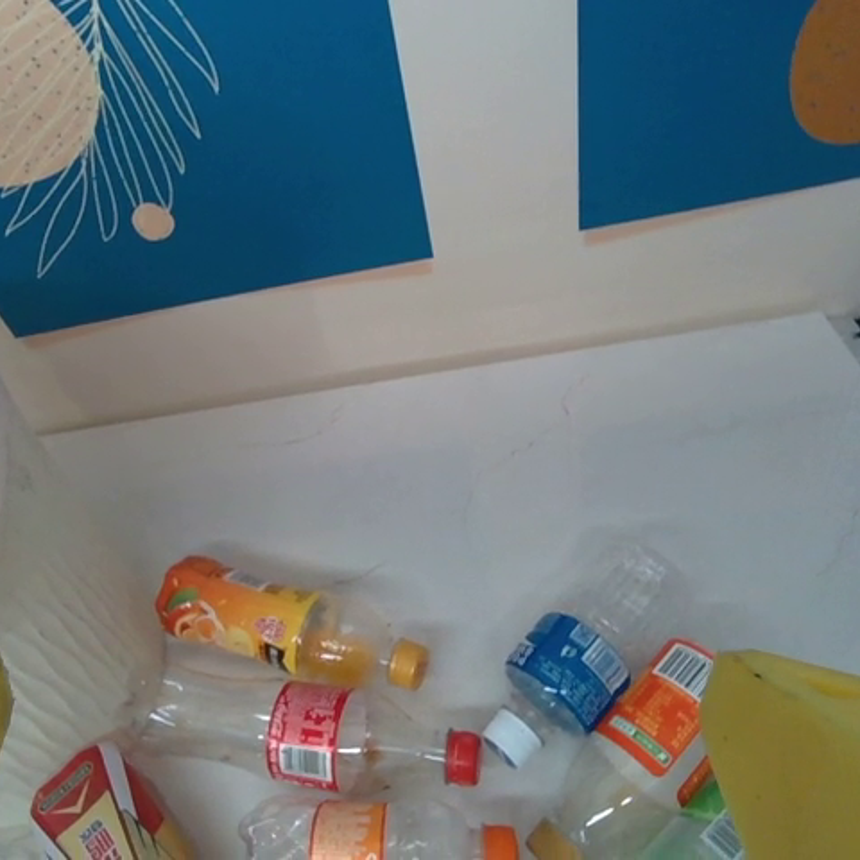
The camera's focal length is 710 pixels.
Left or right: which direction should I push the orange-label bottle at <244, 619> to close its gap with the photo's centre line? Right.
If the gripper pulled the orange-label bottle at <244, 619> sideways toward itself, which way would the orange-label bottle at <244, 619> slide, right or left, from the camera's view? Right.
